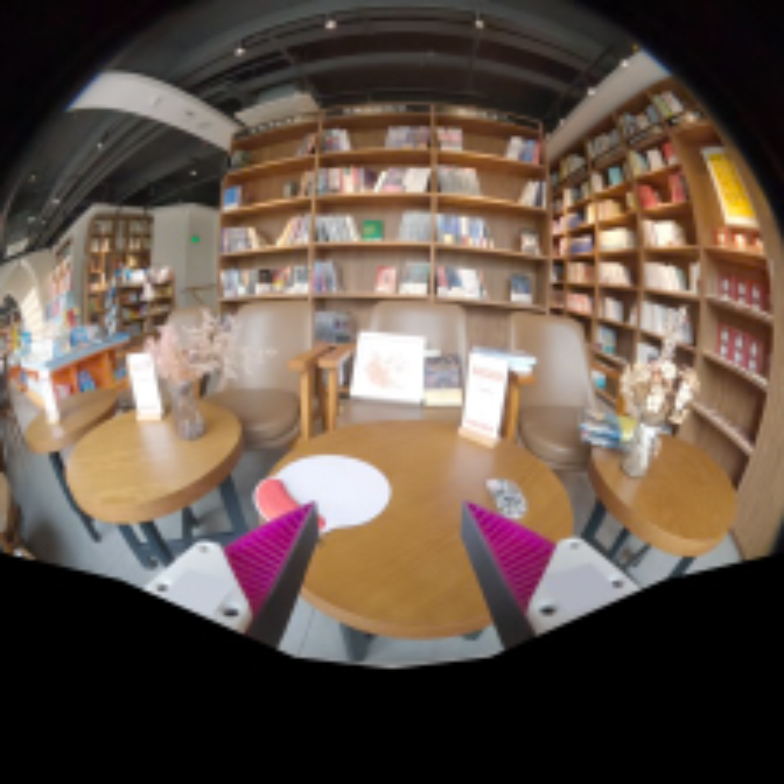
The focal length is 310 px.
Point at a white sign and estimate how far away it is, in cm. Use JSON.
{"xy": [390, 365], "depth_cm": 131.5}
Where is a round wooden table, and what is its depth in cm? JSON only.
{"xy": [414, 554], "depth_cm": 41.6}
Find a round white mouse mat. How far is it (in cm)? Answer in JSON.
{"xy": [334, 488], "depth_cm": 56.0}
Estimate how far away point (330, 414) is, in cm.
119.6
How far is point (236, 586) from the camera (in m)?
0.072
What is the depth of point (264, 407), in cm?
116.6
